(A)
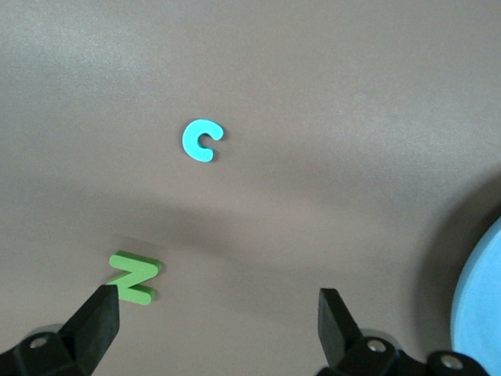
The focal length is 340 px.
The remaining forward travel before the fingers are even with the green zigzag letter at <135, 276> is 2.1 inches.
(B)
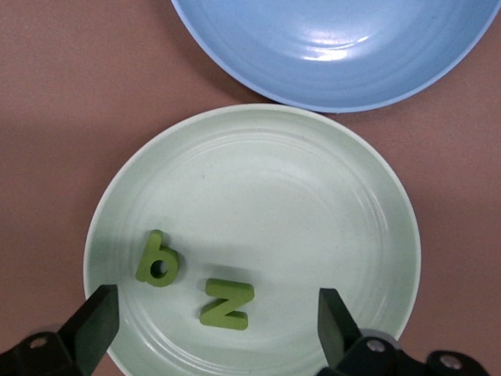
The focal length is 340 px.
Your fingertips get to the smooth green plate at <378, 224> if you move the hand 3.8 inches to the right, 1.0 inches up and 2.1 inches forward.
